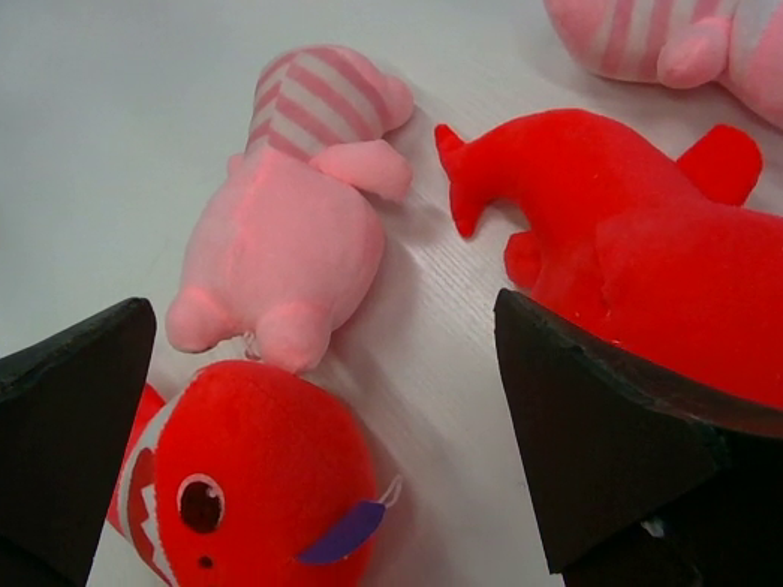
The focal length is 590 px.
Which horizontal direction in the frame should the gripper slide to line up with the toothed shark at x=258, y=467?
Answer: left
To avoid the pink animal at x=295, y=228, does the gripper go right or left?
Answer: right
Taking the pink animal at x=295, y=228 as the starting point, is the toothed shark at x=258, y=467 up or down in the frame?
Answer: down
